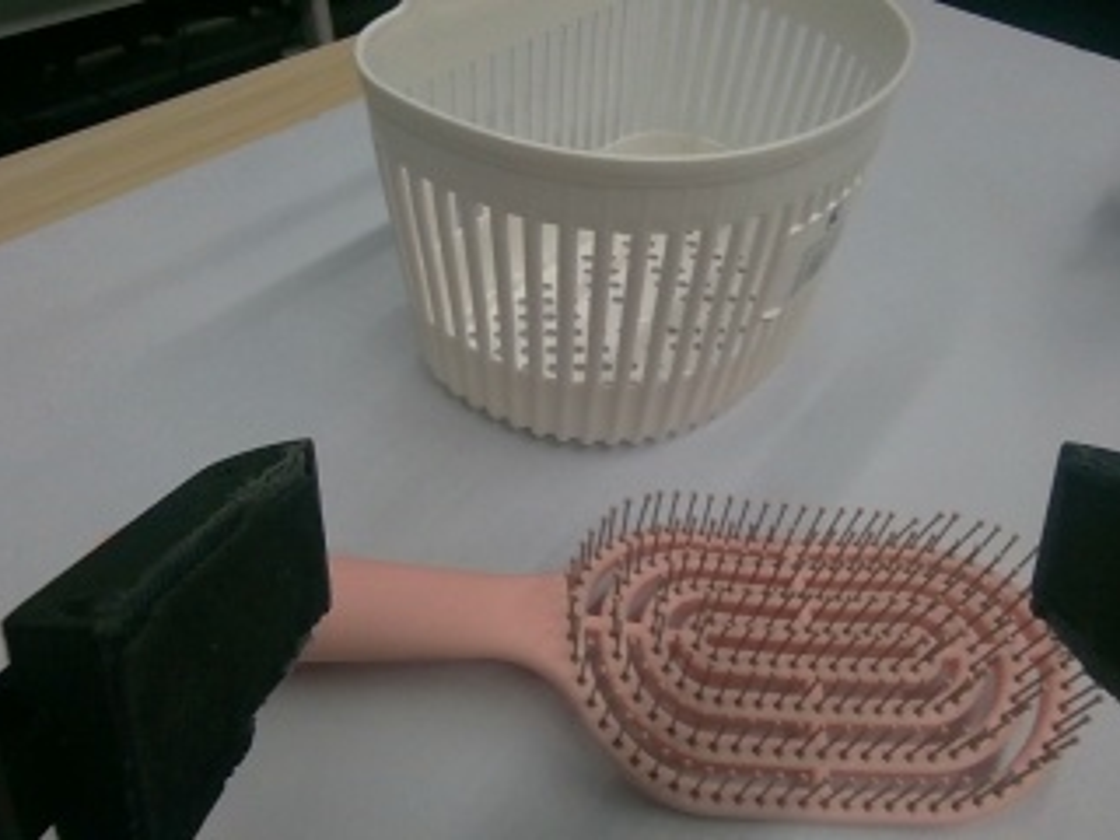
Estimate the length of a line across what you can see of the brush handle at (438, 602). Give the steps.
Real size ≈ 2.0 cm
Endpoints: (435, 660), (440, 569)
Size in the image = √((440 - 435)² + (660 - 569)²) = 91 px
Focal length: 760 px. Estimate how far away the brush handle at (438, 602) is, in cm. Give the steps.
Distance = focal length × real size / size in the image = 760 × 2.0 / 91 = 16.7 cm
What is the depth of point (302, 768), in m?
0.167
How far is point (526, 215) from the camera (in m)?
0.166
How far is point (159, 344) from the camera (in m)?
0.246
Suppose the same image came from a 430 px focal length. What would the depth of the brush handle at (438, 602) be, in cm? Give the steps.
Distance = focal length × real size / size in the image = 430 × 2.0 / 91 = 9.5 cm
